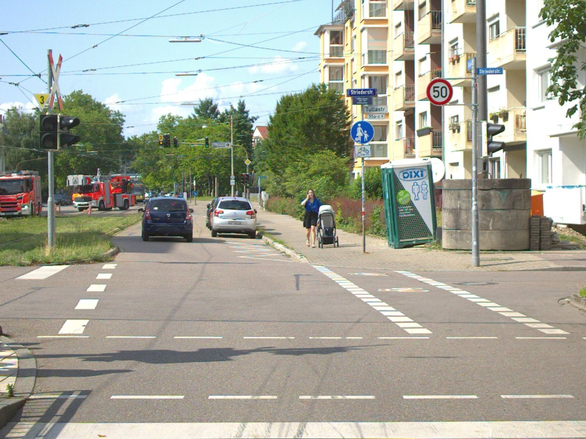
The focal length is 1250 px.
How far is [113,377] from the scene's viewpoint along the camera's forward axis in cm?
1012

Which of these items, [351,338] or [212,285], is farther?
[212,285]

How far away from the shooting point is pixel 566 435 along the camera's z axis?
25.3 ft

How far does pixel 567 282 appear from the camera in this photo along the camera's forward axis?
22.2 meters

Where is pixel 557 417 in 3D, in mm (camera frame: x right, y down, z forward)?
(1727, 1288, 8212)

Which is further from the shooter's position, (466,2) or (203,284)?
(466,2)

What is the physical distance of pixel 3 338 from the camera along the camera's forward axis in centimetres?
1276

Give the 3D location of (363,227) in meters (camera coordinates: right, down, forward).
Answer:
(2.62, 0.30, 46.41)

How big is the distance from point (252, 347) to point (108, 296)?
21.0 ft

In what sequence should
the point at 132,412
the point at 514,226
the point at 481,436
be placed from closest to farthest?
the point at 481,436, the point at 132,412, the point at 514,226

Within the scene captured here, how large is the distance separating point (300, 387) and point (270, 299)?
335 inches

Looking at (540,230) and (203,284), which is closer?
(203,284)

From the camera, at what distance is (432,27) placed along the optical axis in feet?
200

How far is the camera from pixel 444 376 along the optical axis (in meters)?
10.2

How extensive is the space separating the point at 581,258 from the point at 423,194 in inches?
232

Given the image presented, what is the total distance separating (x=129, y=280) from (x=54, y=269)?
128 inches

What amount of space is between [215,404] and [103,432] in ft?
3.70

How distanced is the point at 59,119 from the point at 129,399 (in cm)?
1905

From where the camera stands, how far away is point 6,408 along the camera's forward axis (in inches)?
326

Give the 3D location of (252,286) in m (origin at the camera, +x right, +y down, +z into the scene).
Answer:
(-0.67, 1.10, 20.48)

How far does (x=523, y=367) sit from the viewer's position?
10696 millimetres

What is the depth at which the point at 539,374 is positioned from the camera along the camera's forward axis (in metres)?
10.4

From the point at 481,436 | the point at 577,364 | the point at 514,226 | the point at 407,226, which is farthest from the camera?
the point at 407,226
